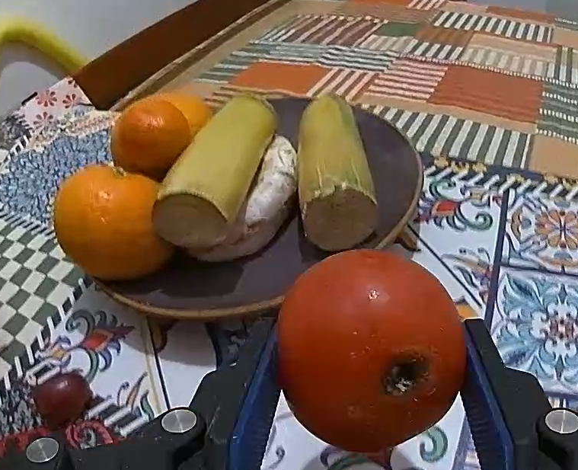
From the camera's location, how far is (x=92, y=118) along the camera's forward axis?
1.422 feet

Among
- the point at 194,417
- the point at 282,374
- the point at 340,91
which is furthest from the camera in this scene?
the point at 340,91

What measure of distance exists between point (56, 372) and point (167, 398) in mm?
66

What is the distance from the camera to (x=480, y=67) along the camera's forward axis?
0.788 m

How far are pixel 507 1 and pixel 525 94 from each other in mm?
1369

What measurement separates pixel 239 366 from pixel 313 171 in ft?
0.434

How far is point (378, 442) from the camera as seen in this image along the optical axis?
0.102 meters

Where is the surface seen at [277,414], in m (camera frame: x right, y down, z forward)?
(-0.006, 0.071, 0.178)

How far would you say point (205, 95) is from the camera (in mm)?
851

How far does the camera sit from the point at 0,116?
47.29 inches

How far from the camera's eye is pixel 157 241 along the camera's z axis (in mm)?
209

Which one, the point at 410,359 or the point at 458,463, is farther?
the point at 458,463

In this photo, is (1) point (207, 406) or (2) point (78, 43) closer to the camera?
(1) point (207, 406)

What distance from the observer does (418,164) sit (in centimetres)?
24.3

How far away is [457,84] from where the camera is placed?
0.746 m

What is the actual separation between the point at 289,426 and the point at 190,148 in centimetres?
12.9

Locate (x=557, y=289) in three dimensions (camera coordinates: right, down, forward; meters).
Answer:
(0.126, 0.027, 0.196)

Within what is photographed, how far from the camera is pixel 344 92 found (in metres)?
0.775

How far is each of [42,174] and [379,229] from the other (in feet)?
0.996

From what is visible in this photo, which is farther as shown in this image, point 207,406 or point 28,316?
point 28,316

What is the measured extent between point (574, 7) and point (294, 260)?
164.7 centimetres

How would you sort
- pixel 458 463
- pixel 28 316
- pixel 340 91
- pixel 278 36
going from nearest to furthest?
pixel 458 463
pixel 28 316
pixel 340 91
pixel 278 36

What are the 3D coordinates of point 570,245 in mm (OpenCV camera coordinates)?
(145, 7, 214)
